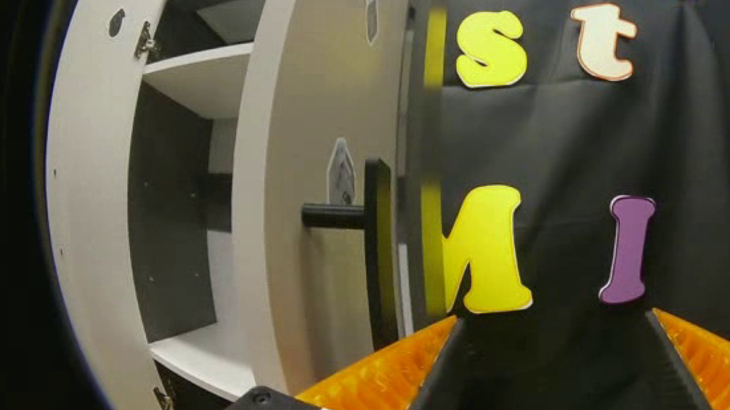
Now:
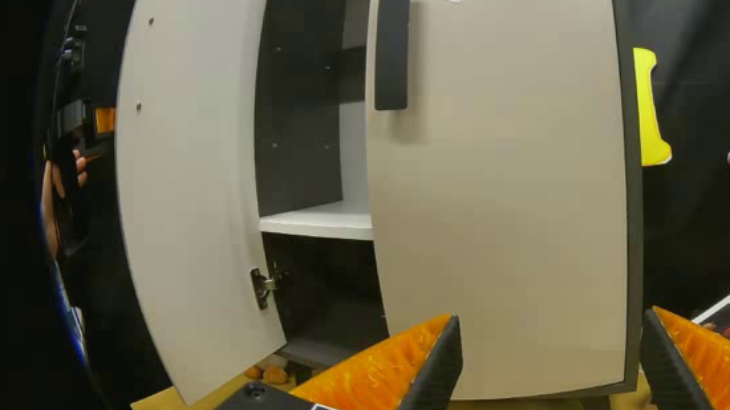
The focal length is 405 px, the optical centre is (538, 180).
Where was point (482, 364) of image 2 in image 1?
out of view
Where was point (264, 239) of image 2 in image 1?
[154, 362]
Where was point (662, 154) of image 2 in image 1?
[522, 299]
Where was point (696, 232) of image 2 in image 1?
[562, 370]
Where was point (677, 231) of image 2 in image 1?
[542, 370]
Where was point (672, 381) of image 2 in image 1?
on the gripper
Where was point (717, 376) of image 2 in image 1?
on the gripper
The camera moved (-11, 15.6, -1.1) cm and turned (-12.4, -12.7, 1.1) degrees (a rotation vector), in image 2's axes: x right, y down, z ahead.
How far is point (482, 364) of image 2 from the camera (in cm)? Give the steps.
In image 1: out of view, so can't triangulate
Estimated depth ≈ 33.3 cm
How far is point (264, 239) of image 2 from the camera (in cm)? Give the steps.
In image 1: (154, 362)
Lens distortion: too large to triangulate
Estimated depth ≈ 47.8 cm
